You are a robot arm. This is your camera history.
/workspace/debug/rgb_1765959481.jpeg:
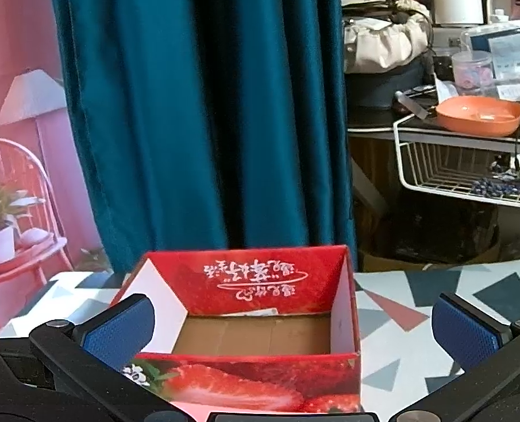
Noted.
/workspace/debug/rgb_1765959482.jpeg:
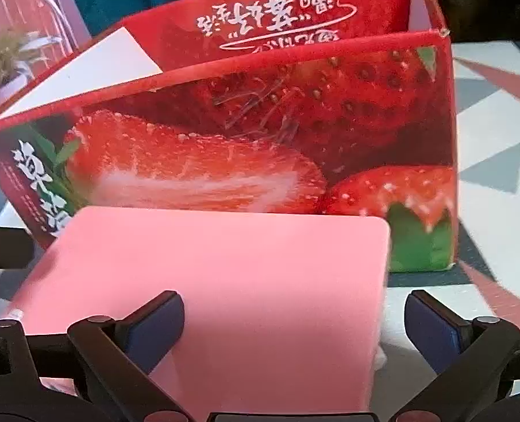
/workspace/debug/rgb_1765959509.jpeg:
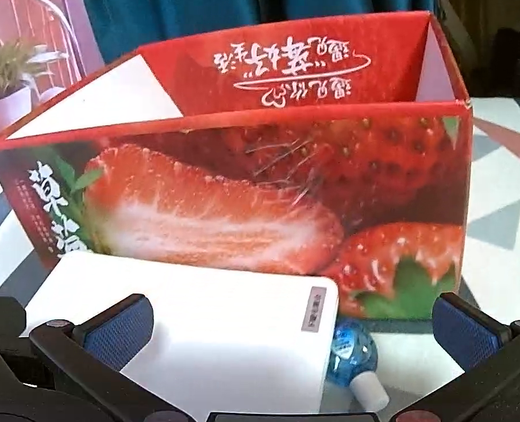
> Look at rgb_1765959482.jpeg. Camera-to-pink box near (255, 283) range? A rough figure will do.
Maybe 0.15 metres.
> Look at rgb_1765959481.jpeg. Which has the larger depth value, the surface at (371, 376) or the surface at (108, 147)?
the surface at (108, 147)
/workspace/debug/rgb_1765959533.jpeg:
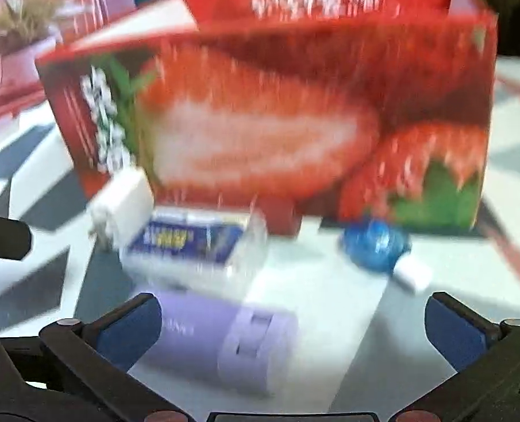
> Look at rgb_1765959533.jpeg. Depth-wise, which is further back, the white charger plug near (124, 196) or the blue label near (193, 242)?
The white charger plug.
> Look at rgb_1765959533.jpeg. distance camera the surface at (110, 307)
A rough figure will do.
It's roughly 0.24 metres from the lens.
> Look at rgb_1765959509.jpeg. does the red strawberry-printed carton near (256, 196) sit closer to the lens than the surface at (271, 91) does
Yes.
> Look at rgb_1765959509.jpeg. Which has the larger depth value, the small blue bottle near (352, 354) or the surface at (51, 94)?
The surface at (51, 94) is deeper.
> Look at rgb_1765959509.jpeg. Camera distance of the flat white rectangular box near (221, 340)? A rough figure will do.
Maybe 0.20 metres.
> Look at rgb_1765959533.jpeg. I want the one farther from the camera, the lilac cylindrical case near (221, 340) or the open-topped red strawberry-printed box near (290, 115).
The more distant is the open-topped red strawberry-printed box.
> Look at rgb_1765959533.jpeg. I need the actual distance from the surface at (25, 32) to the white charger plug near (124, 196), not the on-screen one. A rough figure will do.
They're about 0.83 metres apart.
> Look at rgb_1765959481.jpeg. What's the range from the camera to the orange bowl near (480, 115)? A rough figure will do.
It's 0.60 metres away.
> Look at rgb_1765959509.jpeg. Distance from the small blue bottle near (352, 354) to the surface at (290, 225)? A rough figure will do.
Close to 0.07 metres.
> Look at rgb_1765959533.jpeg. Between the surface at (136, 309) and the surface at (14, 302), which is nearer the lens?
It looks like the surface at (136, 309) is nearer.
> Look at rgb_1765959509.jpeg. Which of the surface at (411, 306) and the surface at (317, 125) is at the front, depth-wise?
That's the surface at (317, 125).
